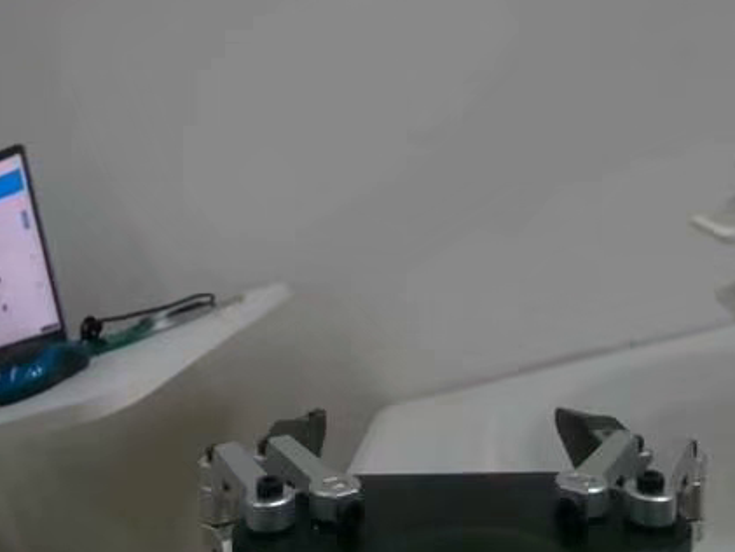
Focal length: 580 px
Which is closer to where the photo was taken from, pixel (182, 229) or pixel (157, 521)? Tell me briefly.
Checking pixel (182, 229) against pixel (157, 521), the one with less depth is pixel (182, 229).
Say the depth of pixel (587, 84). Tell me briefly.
Relative to the camera, pixel (587, 84) sits at a depth of 66.0 centimeters.
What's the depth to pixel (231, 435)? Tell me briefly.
Pixel (231, 435) lies at roughly 89.4 centimeters from the camera.
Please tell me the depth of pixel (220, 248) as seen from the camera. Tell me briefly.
From where the picture was taken, pixel (220, 248) is about 82.8 centimeters away.
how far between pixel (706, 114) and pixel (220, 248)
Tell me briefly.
The straight-line distance between pixel (706, 114) and pixel (220, 248) is 64.1 centimeters.
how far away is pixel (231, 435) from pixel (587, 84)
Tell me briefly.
Measured in 3D, the distance from pixel (587, 84) to pixel (231, 435) is 70.0 centimeters.
